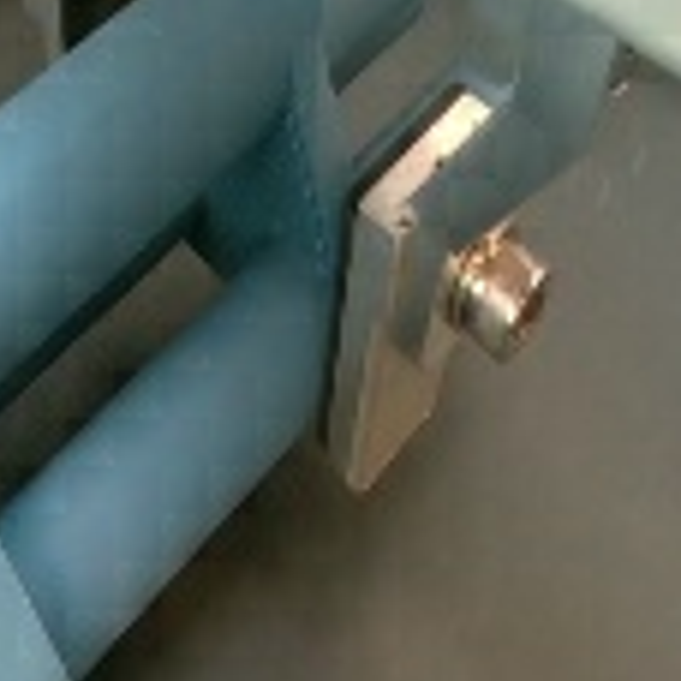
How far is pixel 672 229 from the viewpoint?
0.204 metres

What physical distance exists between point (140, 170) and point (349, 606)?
2.43 inches

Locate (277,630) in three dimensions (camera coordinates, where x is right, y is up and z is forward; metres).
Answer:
(-0.010, -0.033, 0.141)

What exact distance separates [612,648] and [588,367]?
4.5 cm

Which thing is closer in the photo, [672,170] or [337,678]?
[337,678]

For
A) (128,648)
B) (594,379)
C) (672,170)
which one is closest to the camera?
(128,648)

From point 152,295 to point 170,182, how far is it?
57mm

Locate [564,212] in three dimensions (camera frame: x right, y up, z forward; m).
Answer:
(0.045, 0.019, 0.203)

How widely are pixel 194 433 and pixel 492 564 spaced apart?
54 mm

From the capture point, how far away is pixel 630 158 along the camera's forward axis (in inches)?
8.46

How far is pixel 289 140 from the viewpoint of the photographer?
0.440 ft

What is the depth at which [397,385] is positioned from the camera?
136 mm

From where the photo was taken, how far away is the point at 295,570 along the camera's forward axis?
147mm

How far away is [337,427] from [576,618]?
0.147ft

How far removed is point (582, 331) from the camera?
185 mm

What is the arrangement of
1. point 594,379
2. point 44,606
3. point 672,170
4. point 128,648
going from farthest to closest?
point 672,170, point 594,379, point 128,648, point 44,606

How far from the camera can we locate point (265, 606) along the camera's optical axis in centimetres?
14.2

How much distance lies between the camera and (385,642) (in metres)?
0.142

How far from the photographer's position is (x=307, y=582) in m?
0.146

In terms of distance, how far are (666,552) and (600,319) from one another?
0.040 metres

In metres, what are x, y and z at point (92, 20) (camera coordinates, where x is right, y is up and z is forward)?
(-0.039, 0.038, 0.147)

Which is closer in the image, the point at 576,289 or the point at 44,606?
the point at 44,606

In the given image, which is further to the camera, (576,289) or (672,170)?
(672,170)
